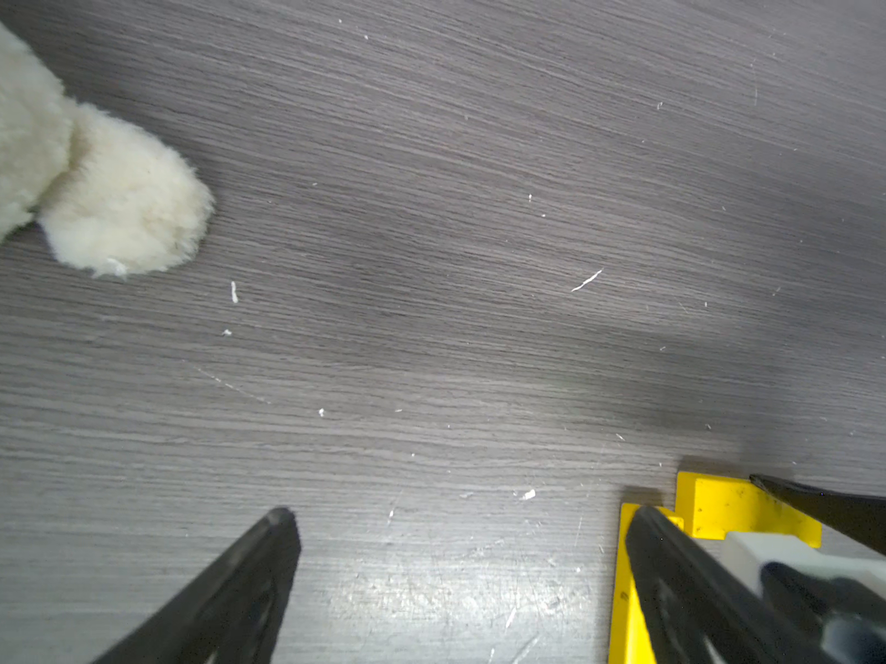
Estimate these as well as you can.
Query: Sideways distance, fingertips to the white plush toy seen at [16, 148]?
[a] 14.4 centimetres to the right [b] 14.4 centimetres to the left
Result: [b]
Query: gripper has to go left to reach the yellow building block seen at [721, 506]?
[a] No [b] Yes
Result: [a]
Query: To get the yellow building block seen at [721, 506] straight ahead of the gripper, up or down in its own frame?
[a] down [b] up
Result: [a]
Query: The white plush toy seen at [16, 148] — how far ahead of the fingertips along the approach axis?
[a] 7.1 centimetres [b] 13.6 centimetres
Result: [a]
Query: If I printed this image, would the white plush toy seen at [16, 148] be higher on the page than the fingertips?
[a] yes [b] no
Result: [a]
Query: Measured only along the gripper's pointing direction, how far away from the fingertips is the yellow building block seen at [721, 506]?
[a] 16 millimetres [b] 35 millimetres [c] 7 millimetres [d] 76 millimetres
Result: [d]
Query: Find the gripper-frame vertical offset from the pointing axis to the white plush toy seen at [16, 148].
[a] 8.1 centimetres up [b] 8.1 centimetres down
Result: [a]
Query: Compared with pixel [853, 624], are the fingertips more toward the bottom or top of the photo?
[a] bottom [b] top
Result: [b]
